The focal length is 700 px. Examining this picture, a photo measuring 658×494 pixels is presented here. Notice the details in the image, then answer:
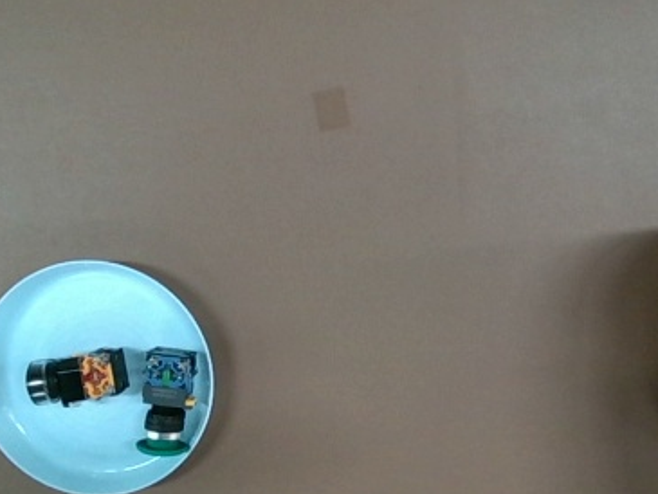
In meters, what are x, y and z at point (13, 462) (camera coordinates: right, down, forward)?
(-0.244, 0.167, 0.539)

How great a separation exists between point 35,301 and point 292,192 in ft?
0.714

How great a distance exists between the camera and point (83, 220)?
54.6 centimetres

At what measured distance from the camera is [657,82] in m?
0.517

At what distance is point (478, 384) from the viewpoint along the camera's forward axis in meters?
0.536

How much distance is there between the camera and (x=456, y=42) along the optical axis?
0.524 metres

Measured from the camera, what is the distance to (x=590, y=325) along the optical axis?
52.9cm

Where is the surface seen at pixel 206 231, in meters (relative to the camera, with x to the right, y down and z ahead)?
(-0.093, -0.011, 0.541)

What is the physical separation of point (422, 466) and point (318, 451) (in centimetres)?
8.4

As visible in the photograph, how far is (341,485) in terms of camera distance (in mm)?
546

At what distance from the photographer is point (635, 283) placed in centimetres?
52.6

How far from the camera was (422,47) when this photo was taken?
20.68 inches

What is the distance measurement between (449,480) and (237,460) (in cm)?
17.0

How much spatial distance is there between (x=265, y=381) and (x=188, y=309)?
82 mm

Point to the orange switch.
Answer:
(78, 379)
